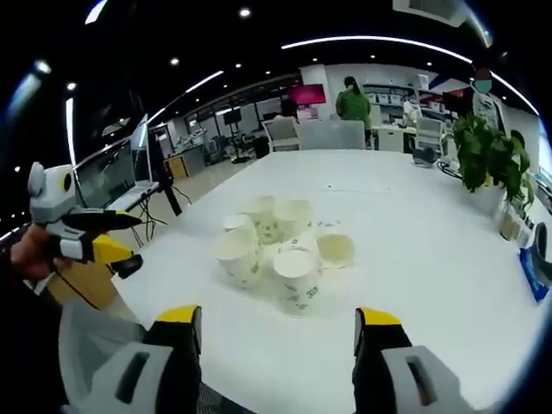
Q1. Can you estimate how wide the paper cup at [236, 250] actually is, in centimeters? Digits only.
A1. 6.6

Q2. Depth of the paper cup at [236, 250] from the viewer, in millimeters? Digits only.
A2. 267

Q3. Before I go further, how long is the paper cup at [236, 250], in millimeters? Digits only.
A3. 95

